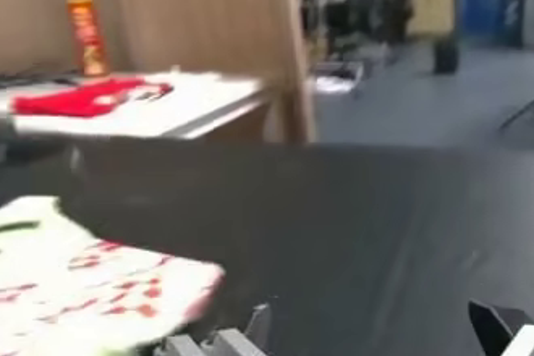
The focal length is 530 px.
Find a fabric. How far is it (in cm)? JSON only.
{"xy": [93, 99], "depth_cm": 104.7}
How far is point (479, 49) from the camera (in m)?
6.408
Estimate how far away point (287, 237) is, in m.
0.469
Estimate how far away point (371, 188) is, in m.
0.548
